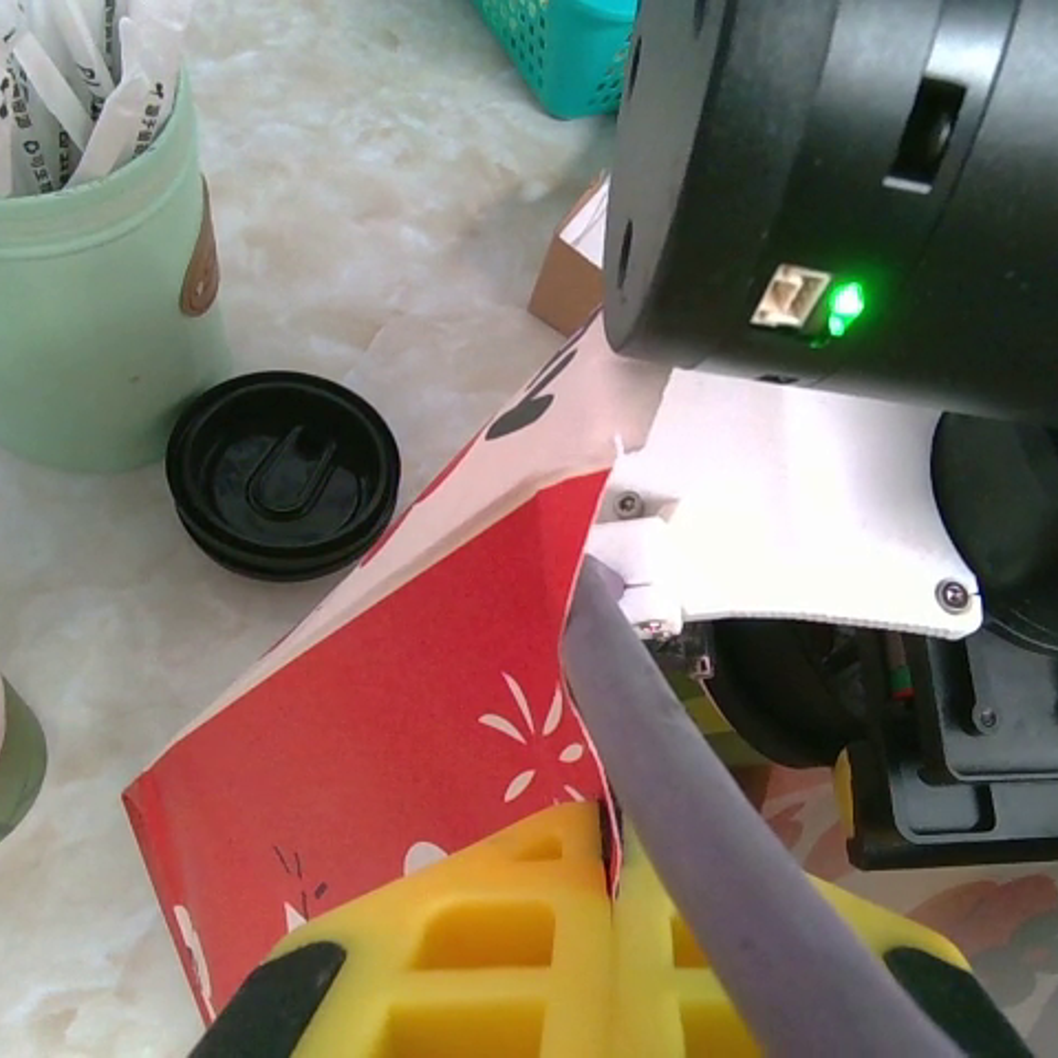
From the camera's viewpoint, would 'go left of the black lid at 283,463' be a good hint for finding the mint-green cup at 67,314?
yes
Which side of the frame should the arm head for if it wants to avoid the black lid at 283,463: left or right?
right
